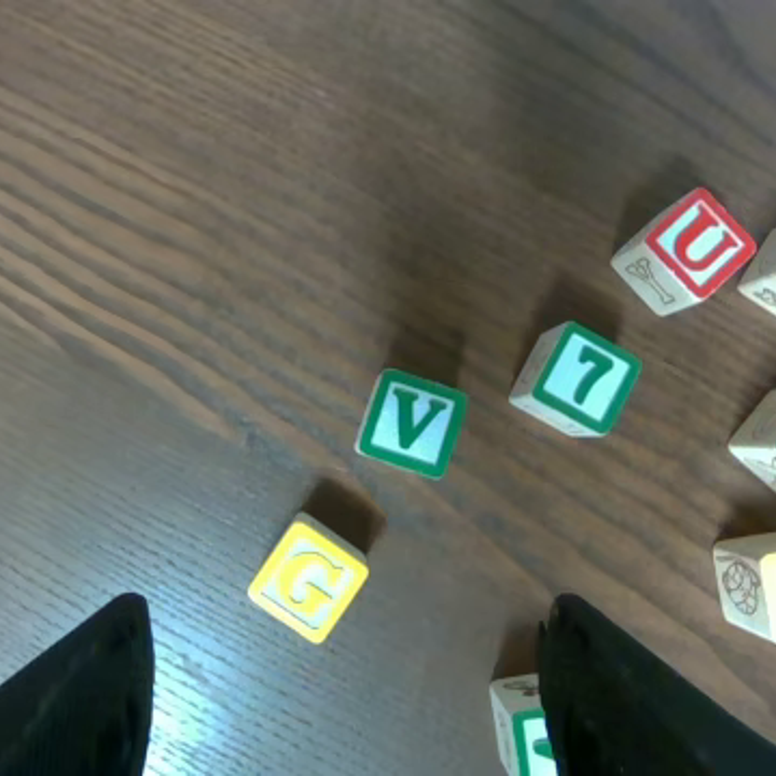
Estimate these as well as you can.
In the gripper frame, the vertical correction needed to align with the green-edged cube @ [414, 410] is 3.7 cm down.
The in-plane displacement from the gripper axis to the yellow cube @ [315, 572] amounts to 0.8 cm left and 8.2 cm down.
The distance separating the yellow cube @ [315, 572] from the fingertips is 13.6 cm.
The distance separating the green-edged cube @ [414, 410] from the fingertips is 14.3 cm.
